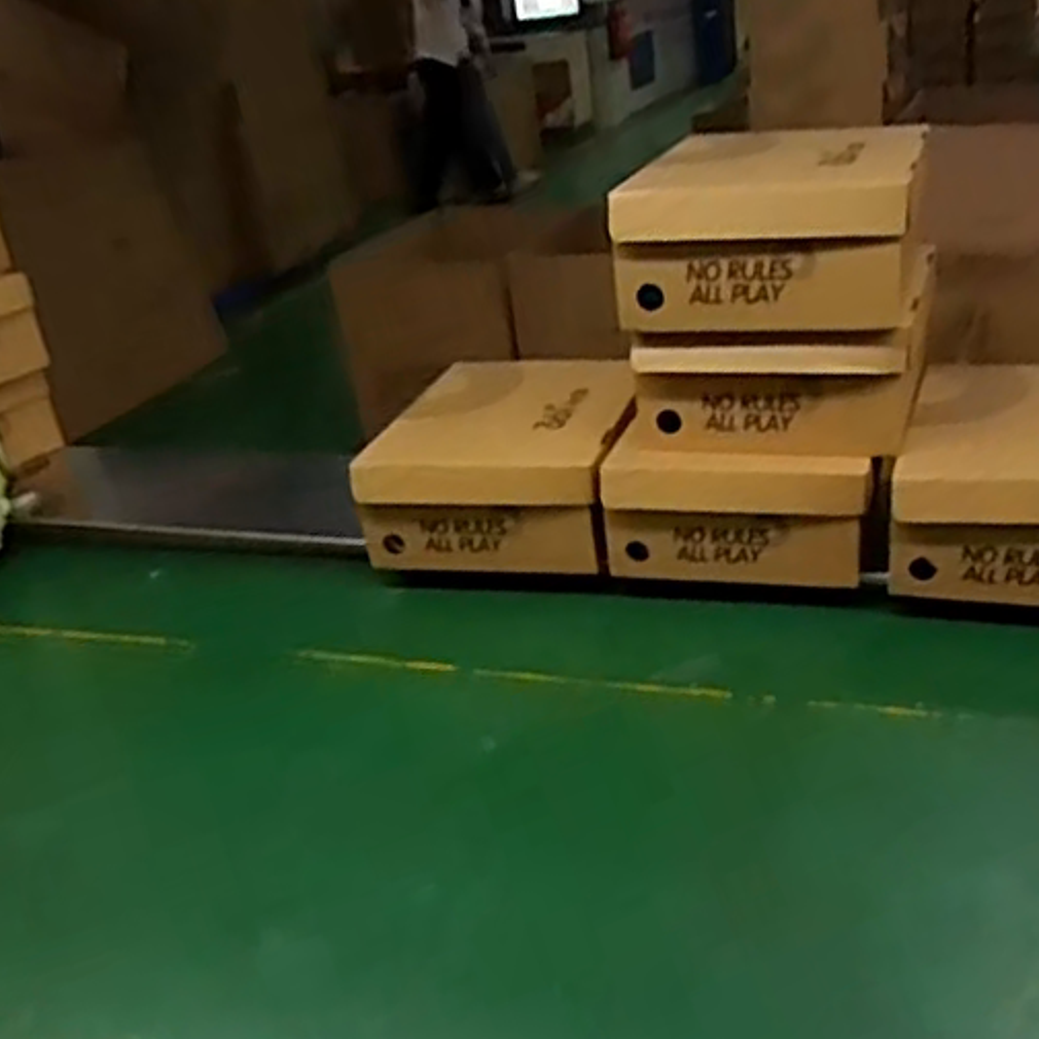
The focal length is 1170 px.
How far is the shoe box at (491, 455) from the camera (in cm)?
130.0
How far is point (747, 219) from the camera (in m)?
1.034
